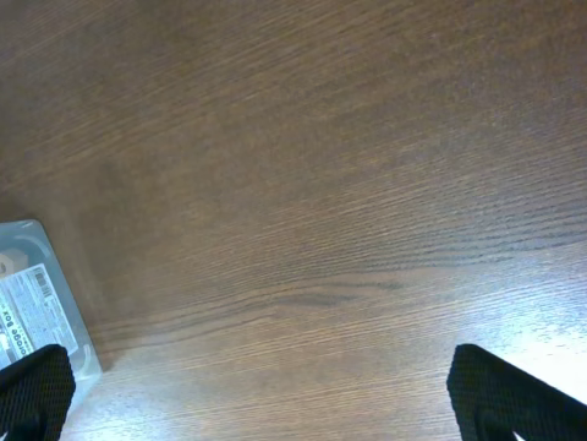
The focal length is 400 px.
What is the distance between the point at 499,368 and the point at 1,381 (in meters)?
0.095

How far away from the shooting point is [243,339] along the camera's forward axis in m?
0.331

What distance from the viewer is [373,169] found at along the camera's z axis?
0.957 ft

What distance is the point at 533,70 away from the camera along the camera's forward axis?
0.877ft

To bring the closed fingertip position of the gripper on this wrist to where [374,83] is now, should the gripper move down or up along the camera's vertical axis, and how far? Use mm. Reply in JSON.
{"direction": "up", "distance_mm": 129}

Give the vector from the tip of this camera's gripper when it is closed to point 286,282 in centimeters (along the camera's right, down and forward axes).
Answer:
(0.3, 1.5, 22.2)

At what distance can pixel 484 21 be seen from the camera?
10.46 inches

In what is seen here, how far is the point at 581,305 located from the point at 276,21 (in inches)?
11.37

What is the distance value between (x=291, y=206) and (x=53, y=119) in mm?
219

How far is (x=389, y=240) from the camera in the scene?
0.982ft

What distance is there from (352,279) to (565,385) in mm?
165

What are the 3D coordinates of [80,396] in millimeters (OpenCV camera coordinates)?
(-202, 167, 356)

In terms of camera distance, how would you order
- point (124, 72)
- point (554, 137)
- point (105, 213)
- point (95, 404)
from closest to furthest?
point (554, 137) < point (124, 72) < point (105, 213) < point (95, 404)

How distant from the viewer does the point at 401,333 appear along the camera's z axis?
311 millimetres

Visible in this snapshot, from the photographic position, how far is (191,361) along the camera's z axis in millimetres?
343

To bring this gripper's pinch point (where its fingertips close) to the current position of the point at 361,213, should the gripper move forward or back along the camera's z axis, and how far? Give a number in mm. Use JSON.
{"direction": "forward", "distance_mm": 204}

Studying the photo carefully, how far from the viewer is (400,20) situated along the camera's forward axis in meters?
0.272

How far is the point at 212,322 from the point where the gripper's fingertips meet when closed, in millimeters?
251

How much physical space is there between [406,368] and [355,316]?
56 millimetres

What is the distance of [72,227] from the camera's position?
1.105 feet

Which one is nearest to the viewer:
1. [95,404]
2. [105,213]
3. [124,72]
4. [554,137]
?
[554,137]

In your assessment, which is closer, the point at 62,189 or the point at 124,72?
the point at 124,72

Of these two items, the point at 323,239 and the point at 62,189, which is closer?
the point at 323,239

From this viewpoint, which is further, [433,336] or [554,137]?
[433,336]

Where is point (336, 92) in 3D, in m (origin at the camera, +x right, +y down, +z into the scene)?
(0.030, -0.091, 0.286)

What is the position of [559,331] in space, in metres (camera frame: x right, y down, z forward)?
(0.184, 0.077, 0.294)

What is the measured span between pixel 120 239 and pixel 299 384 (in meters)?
0.195
